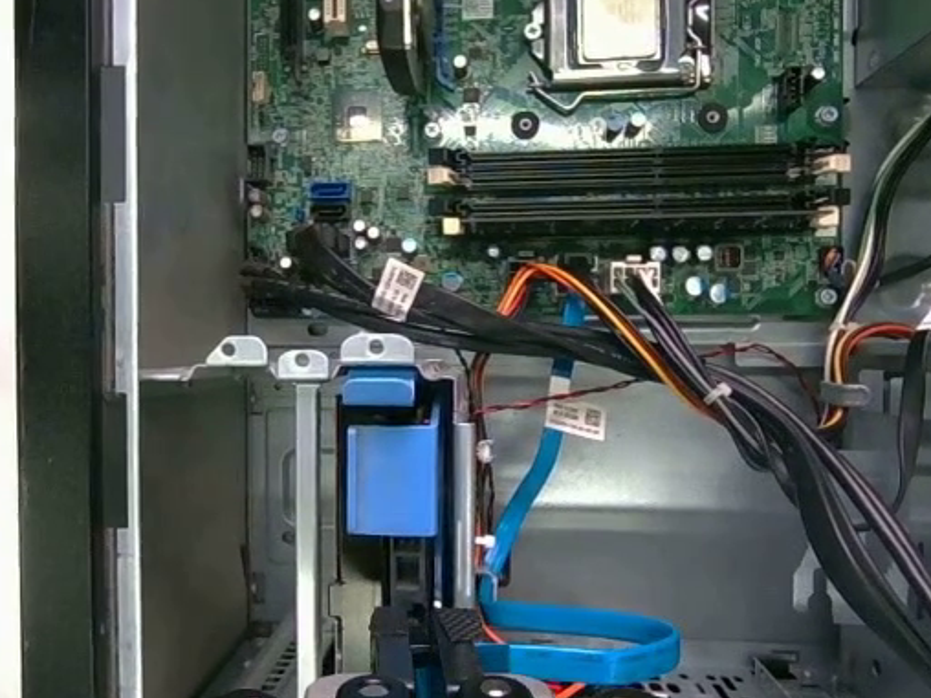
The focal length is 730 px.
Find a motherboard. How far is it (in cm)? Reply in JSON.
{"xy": [596, 94], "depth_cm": 29.9}
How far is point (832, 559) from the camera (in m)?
0.20
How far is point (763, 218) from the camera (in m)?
0.28
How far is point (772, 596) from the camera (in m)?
0.31
